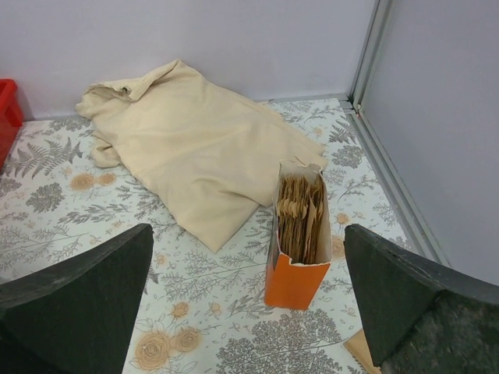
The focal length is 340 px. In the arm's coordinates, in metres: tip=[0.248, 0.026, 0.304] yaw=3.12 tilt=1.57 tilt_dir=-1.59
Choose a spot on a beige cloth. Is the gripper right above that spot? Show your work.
Beige cloth: pixel (201, 142)
Going straight down, the gripper lands: below the image
Error right in the image ≈ -0.082 m
Error up in the image ≈ 0.352 m
Image right, in the arm's axes = (cos(yaw), sin(yaw)) = (cos(3.12), sin(3.12)) = (-1.000, 0.022)
Image up, in the arm's axes = (-sin(yaw), cos(yaw)) = (-0.022, -1.000)
Move = error right · image right + error up · image up = -0.082 · (-1.000, 0.022) + 0.352 · (-0.022, -1.000) = (0.074, -0.354) m
Goal = tip + move = (0.248, 0.026) + (0.074, -0.354) = (0.322, -0.328) m
Distance to move = √(0.074² + (-0.354)²) = 0.362 m
Lined up (within 0.02 m)? 0.362 ≥ 0.02, so no
